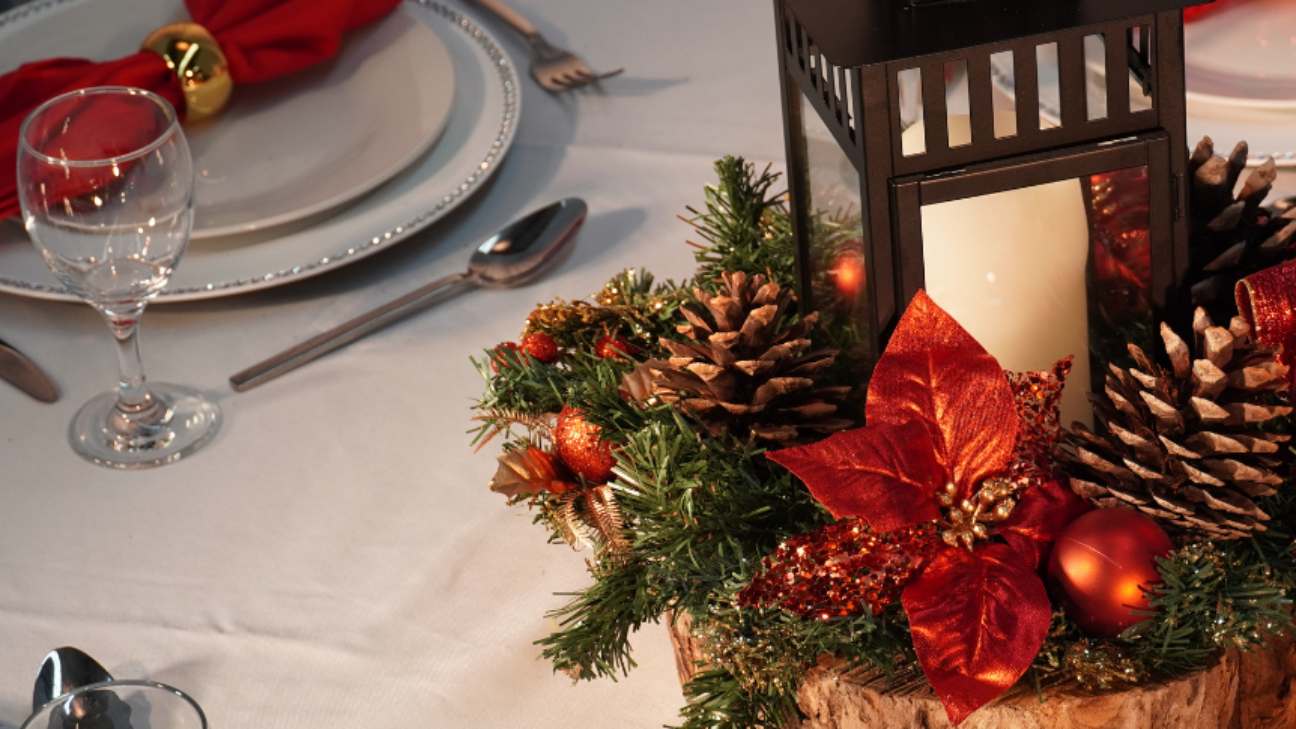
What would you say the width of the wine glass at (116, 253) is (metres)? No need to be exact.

about 0.06 m

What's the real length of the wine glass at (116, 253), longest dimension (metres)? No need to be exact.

about 0.17 m

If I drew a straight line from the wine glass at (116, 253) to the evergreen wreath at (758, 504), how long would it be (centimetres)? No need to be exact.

about 35 cm

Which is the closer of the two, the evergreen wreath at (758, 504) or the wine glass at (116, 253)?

the evergreen wreath

